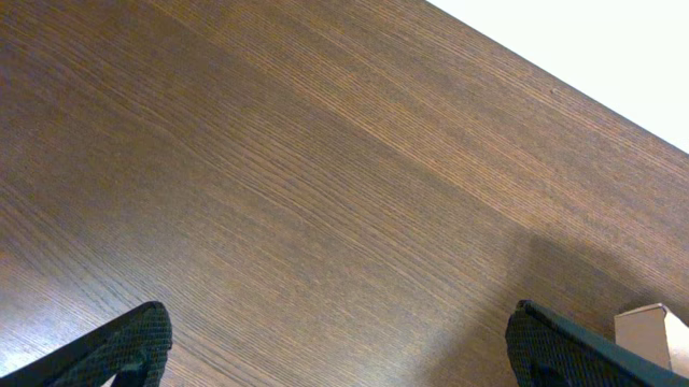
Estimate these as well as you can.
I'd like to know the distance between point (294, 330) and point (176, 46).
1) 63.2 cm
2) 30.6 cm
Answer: 2)
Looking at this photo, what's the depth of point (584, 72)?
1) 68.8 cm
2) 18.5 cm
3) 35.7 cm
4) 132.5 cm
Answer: 3)
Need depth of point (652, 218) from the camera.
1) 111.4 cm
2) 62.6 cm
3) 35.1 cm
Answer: 3)
